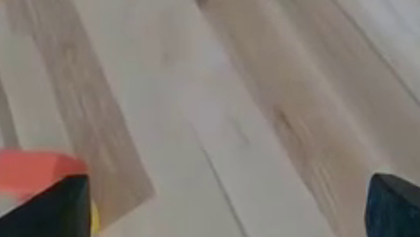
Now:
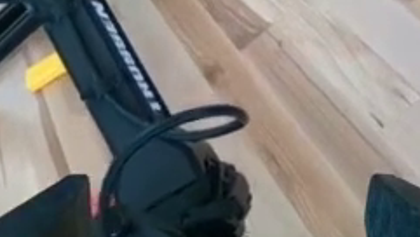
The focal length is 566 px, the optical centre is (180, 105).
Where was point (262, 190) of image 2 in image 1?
[265, 162]
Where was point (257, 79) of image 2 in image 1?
[264, 2]
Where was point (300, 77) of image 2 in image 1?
[327, 4]
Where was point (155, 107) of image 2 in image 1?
moved
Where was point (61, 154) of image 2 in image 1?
out of view
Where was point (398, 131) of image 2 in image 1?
out of view
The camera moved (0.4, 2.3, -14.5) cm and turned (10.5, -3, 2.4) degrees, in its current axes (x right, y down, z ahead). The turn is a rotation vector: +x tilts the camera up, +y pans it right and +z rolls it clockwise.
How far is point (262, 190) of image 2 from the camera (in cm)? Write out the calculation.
Same point in image 1: (265, 162)
Lens distortion: small
Without the rotation = (265, 162) rotated by (-10.5, 3, -2.4) degrees = (304, 267)
Parallax in y = 267 − 190 = 77 px
Pixels from centre = 267 − 105 = 162 px
Depth = (focal length × move down − pixels from centre × move ahead) ÷ parallax = (566 × 2.3 − 162 × (-14.5)) ÷ 77 = (1301.8 − (-2349)) ÷ 77 = 3650.8 ÷ 77 = 47.4 cm
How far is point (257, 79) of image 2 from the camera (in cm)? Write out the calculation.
Same point in image 1: (264, 2)
Lens distortion: small
Without the rotation = (264, 2) rotated by (-10.5, 3, -2.4) degrees = (291, 102)
Parallax in x = 291 − 257 = 34 px
Pixels from centre = 291 − 180 = 111 px
Depth = (focal length × move right − pixels from centre × move ahead) ÷ parallax = (566 × 0.4 − 111 × (-14.5)) ÷ 34 = (226.4 − (-1609.5)) ÷ 34 = 1835.9 ÷ 34 = 54.0 cm
